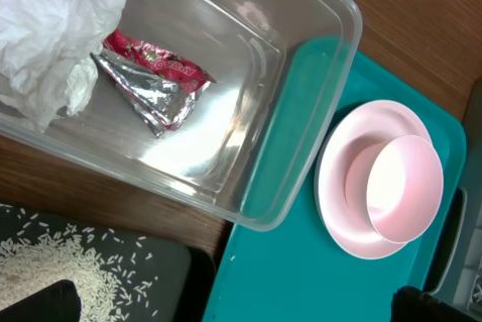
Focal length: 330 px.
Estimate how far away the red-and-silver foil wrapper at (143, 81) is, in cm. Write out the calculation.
Real size ~ 5.4 cm
Opposite edges: (128, 100), (170, 52)
Size in pixels = sqrt((170 - 128)**2 + (100 - 52)**2) = 64 px
Depth = focal length * real size / size in pixels = 330 * 5.4 / 64 = 27.8 cm
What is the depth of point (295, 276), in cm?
37.3
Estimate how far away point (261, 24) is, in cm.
32.3
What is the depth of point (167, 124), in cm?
28.4
